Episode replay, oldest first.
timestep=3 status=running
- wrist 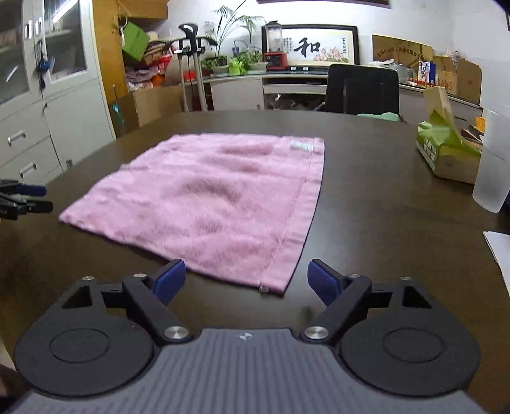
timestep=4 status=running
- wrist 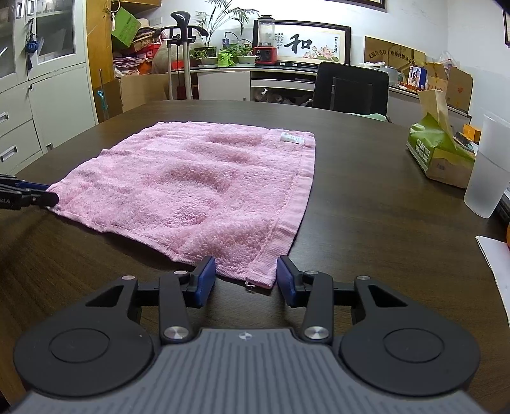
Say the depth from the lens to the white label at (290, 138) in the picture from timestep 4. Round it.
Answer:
36 centimetres
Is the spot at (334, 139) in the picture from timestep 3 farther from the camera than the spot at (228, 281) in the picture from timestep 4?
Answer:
yes
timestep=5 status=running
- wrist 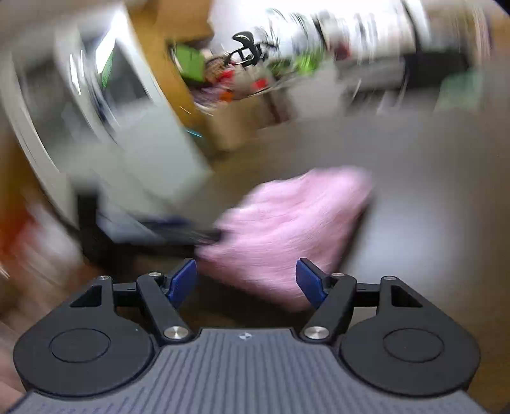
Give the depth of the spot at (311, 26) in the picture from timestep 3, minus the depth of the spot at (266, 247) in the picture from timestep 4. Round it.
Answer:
138 centimetres
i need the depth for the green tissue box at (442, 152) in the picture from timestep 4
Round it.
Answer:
27 centimetres
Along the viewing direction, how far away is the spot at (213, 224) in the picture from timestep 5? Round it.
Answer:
35 centimetres
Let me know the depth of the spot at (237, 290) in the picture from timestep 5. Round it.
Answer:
22 centimetres
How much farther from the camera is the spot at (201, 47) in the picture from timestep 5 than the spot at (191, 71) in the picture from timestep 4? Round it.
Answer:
59 centimetres
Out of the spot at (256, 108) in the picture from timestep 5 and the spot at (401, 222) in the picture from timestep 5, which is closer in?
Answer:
the spot at (401, 222) in the picture from timestep 5
